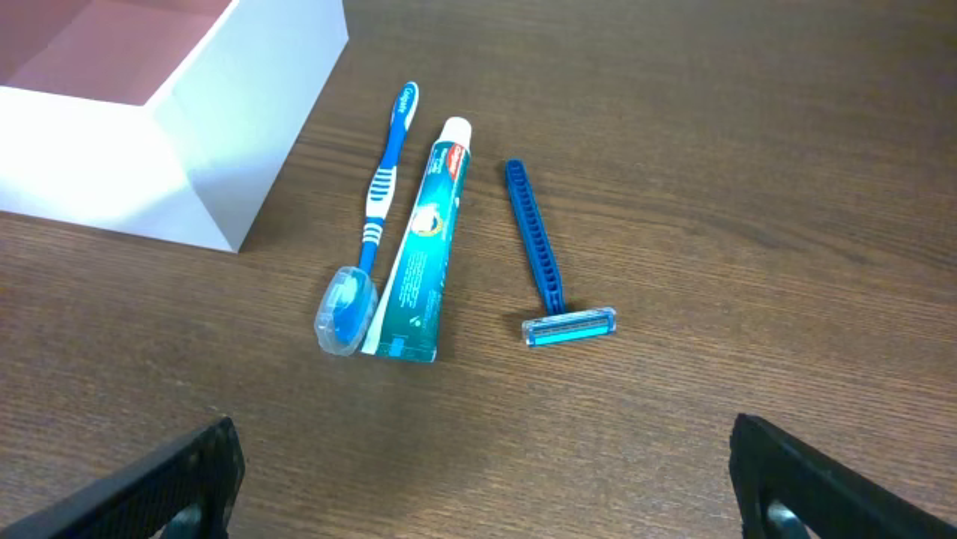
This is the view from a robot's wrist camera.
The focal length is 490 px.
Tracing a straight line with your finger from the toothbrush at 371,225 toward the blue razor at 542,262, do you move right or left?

right

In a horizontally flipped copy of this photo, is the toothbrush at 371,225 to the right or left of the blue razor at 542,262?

right

